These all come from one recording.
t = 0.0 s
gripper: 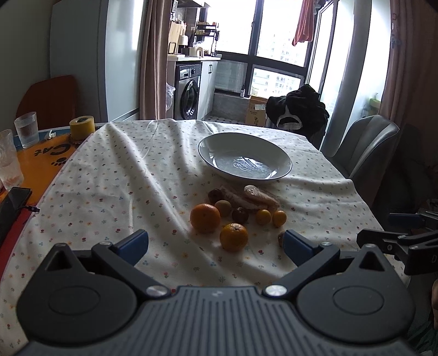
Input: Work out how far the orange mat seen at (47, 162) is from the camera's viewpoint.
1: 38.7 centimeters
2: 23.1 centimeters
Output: 1: 38.7 centimeters
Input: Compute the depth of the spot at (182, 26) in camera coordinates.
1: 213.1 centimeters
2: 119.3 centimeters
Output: 1: 213.1 centimeters
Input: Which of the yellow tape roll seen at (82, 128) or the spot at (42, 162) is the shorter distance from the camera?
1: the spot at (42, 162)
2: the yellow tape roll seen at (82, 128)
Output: 1: the spot at (42, 162)
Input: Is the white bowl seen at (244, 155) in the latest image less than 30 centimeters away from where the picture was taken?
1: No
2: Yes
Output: 1: No
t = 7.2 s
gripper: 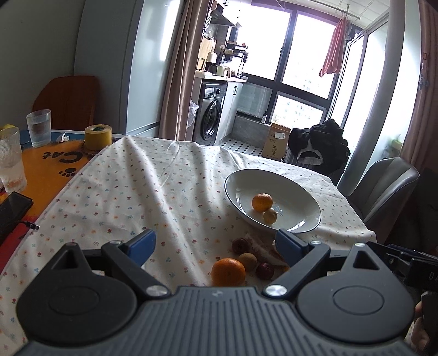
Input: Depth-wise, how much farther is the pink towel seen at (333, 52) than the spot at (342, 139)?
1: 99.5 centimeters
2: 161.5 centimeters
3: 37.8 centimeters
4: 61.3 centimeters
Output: 3: 37.8 centimeters
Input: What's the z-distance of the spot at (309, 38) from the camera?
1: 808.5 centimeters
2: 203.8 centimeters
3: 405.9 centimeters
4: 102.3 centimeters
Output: 2: 203.8 centimeters
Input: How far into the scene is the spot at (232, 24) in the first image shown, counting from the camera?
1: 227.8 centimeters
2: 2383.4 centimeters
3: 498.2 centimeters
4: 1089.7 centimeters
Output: 1: 227.8 centimeters
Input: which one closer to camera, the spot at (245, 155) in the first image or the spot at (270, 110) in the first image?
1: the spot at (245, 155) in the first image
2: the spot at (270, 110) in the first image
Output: 1: the spot at (245, 155) in the first image
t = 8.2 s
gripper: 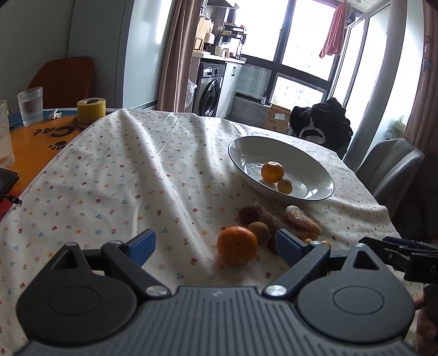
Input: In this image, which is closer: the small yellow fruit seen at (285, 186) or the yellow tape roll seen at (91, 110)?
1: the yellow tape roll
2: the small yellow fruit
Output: 2: the small yellow fruit
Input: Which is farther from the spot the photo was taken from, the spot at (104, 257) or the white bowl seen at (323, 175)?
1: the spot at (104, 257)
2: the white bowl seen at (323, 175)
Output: 2: the white bowl seen at (323, 175)
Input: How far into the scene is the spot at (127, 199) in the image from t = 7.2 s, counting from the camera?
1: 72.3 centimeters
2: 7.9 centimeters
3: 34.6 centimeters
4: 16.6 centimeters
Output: 3: 34.6 centimeters
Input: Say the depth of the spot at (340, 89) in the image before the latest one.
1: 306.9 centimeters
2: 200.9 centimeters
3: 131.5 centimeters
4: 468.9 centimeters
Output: 2: 200.9 centimeters
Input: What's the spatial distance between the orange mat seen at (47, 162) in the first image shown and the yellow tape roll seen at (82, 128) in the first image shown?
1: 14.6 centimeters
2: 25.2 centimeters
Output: 1: 14.6 centimeters
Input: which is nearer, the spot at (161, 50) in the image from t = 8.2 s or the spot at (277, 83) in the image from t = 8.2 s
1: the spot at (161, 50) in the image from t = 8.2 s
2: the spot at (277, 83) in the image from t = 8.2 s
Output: 1: the spot at (161, 50) in the image from t = 8.2 s
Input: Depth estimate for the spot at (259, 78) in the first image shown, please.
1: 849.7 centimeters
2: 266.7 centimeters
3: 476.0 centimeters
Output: 2: 266.7 centimeters
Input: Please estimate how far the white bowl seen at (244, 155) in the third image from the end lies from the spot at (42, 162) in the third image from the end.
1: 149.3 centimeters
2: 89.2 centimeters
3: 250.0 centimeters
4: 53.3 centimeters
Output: 4: 53.3 centimeters
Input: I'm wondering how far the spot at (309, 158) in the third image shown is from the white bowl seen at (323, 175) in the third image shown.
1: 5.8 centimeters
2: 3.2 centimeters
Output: 1: 5.8 centimeters
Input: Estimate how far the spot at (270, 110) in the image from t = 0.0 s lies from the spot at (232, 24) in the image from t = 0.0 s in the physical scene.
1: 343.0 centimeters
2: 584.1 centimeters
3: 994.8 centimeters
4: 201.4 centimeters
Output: 4: 201.4 centimeters
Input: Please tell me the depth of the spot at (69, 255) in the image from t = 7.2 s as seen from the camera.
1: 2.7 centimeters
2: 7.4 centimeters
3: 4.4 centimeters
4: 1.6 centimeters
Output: 2: 7.4 centimeters
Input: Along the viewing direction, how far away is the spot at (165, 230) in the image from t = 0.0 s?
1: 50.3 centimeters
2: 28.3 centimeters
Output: 2: 28.3 centimeters
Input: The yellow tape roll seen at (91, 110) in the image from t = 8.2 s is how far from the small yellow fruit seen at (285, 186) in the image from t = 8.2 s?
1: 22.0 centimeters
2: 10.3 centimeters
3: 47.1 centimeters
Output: 3: 47.1 centimeters
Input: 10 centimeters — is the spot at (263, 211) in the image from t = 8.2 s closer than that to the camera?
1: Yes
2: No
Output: 2: No
